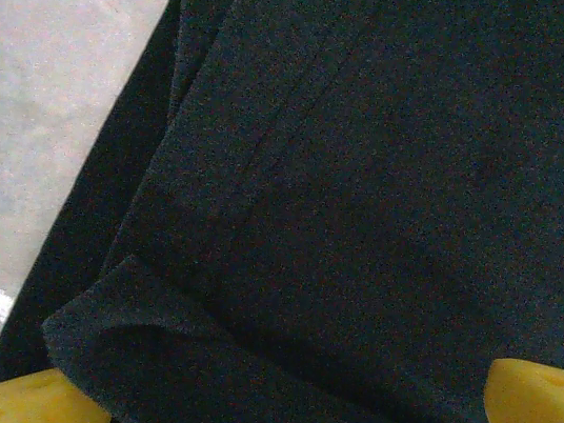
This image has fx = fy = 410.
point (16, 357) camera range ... 90 mm
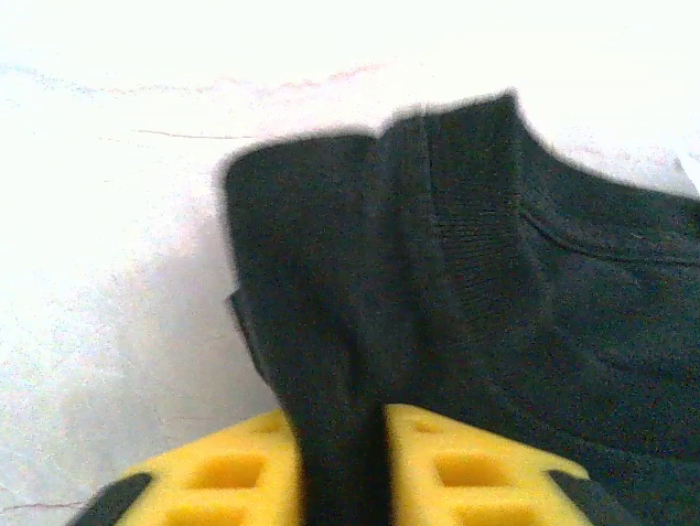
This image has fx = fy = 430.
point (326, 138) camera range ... 134 mm
